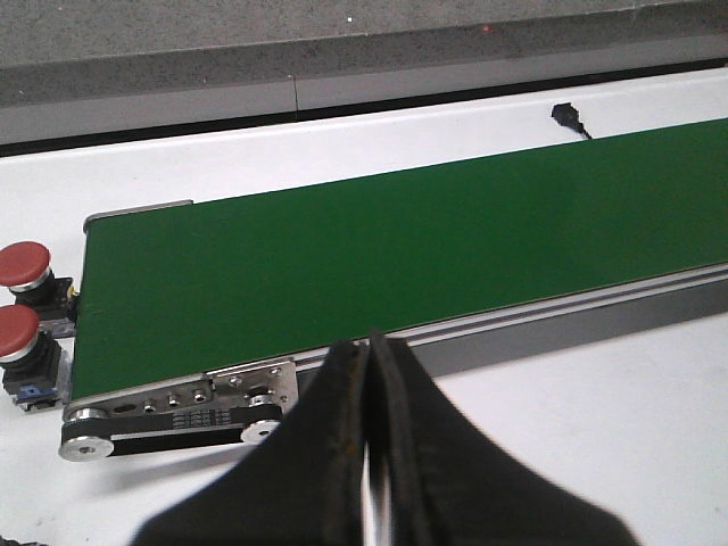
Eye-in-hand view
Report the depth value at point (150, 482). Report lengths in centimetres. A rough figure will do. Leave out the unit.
36

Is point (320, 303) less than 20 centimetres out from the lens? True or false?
false

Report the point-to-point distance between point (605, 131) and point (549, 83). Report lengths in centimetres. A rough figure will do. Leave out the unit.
10

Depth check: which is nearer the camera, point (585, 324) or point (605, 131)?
point (585, 324)

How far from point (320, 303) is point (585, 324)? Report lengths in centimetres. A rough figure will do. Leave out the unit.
20

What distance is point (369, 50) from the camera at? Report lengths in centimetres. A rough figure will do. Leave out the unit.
58

